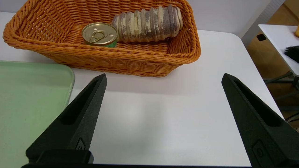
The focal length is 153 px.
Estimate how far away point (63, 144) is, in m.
0.066
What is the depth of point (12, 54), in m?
0.305
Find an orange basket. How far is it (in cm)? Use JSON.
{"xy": [186, 53], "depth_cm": 23.5}
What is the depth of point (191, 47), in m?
0.258
